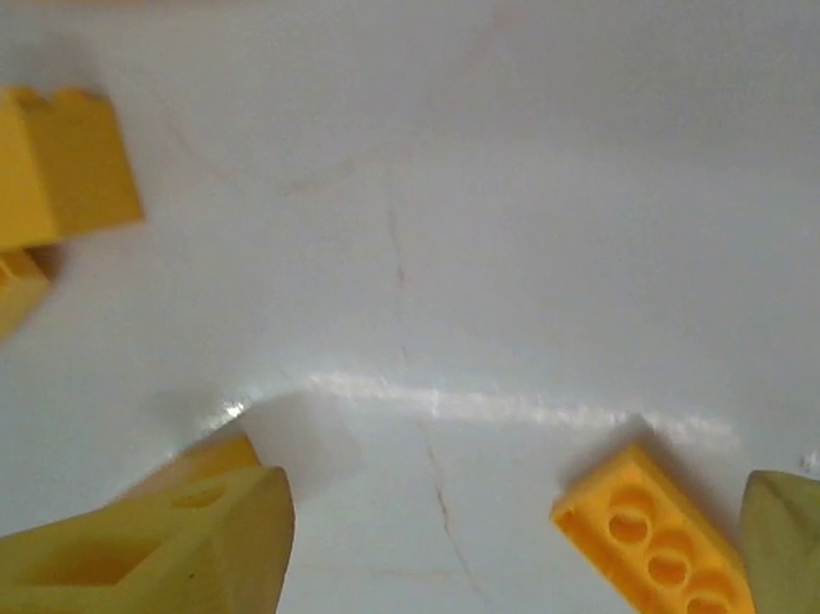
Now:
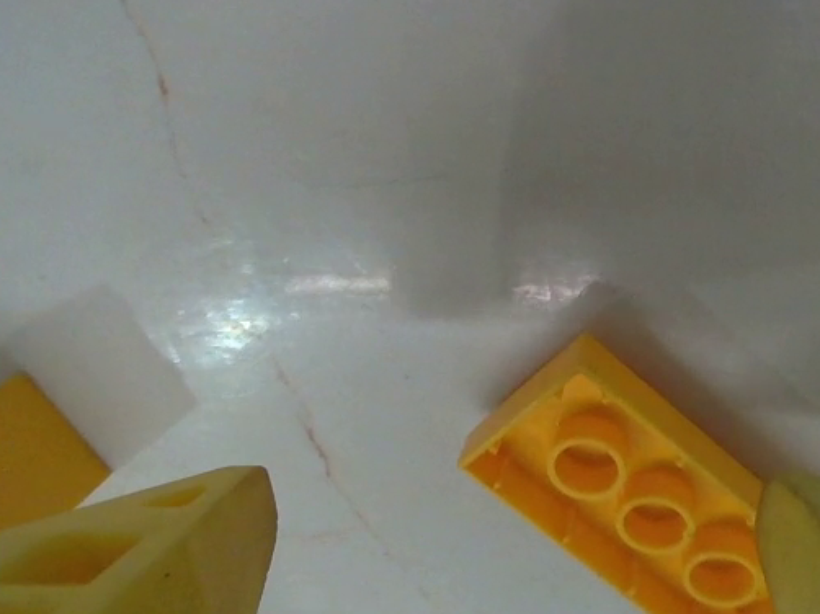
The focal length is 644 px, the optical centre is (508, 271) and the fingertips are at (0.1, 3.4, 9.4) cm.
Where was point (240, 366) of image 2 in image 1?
[402, 445]
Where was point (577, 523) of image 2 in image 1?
[617, 565]
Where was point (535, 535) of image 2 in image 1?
[589, 571]
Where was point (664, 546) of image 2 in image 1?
[671, 585]
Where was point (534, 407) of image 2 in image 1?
[599, 484]
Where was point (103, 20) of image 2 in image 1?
[375, 235]
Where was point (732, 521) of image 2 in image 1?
[716, 573]
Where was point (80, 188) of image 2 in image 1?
[328, 323]
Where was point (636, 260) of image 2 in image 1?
[664, 400]
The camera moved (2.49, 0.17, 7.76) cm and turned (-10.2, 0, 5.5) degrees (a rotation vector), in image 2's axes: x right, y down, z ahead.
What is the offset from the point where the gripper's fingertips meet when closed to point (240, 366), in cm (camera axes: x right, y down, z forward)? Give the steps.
Match in image 1: (402, 445)
Lens distortion: small
With the camera's turn undone = (402, 445) rotated by (10.2, 0, -5.5) degrees = (417, 336)
Parallax in x = 417 − 240 = 177 px
Pixels from centre = 417 − 508 = -91 px
Depth = (focal length × move right − pixels from centre × move ahead) / parallax = (644 × 2.49 − (-91) × 7.76) / 177 = (1603.56 − (-706.16)) / 177 = 2309.72 / 177 = 13.0 cm
Right of the camera = (x − centre x) × depth / focal length = (240 − 508) × 13.0 / 644 = -5.4 cm
Down from the camera = (y − centre y) × depth / focal length = (366 − 271) × 13.0 / 644 = 1.9 cm
Offset = (right, down, depth) − fingertips = (-5.4, 1.9, 13.0) − (0.1, 3.4, 9.4) = (-5.5, -1.5, 3.6) cm
Between the fingers? no
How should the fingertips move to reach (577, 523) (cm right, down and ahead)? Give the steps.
Match in image 1: (617, 565)
Lens distortion: small
With the camera's turn undone = (617, 565) rotated by (10.2, 0, -5.5) degrees = (631, 425)
Parallax in y = 425 − 523 = -98 px
Pixels from centre = 425 − 271 = 154 px
Depth = (focal length × move down − pixels from centre × move ahead) / parallax = (644 × 0.17 − 154 × 7.76) / (-98) = (109.48 − 1195.04) / (-98) = -1085.56 / (-98) = 11.1 cm
Right of the camera = (x − centre x) × depth / focal length = (577 − 508) × 11.1 / 644 = 1.2 cm
Down from the camera = (y − centre y) × depth / focal length = (523 − 271) × 11.1 / 644 = 4.3 cm
Offset = (right, down, depth) − fingertips = (1.2, 4.3, 11.1) − (0.1, 3.4, 9.4) = (1.1, 0.9, 1.7) cm
Between the fingers? maybe
